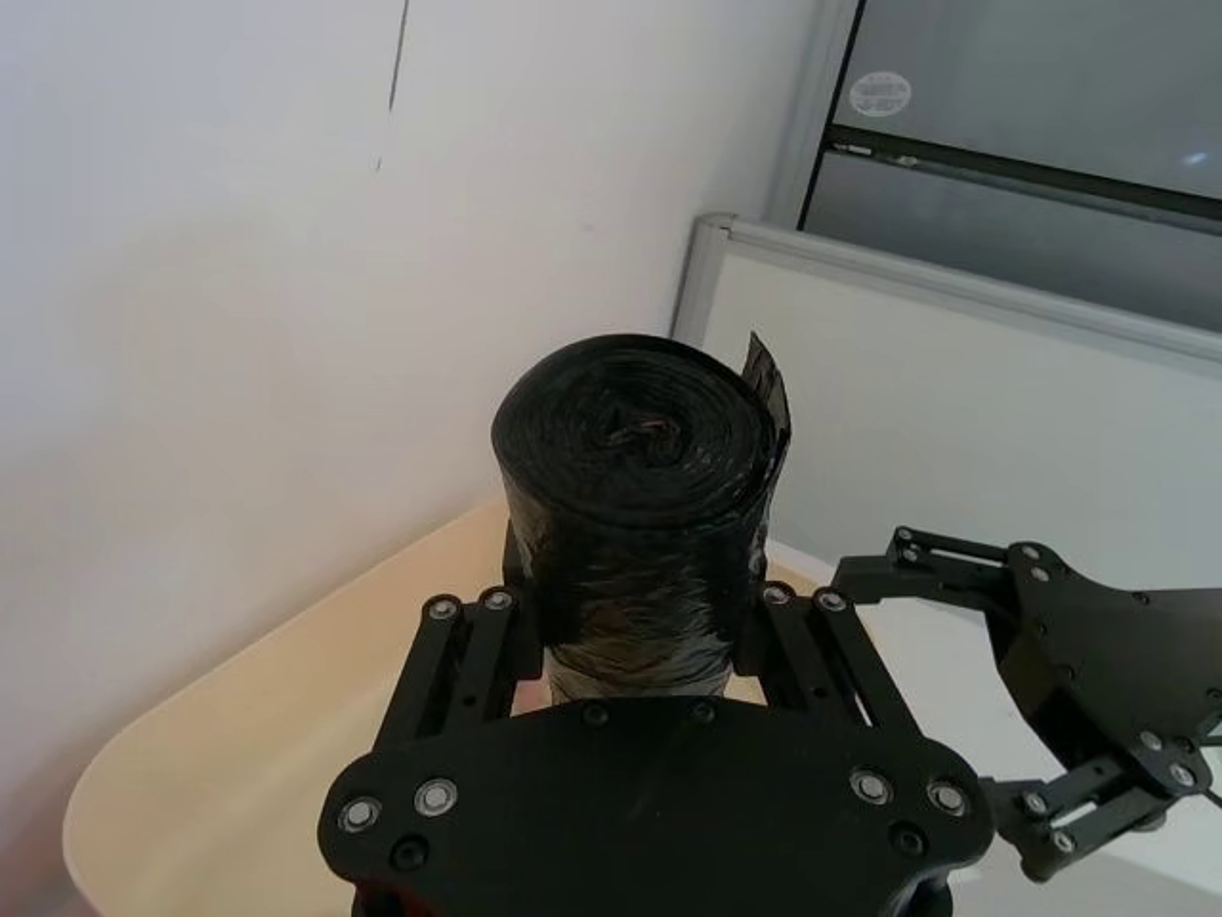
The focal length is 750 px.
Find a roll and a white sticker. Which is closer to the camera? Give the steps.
Roll: pixel (638, 453), depth ~ 13.5 cm
White sticker: pixel (881, 94), depth ~ 83.7 cm
Depths: 13.5 < 83.7
Answer: roll
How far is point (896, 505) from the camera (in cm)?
75.5
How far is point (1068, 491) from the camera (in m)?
0.696
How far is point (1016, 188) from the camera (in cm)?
82.7
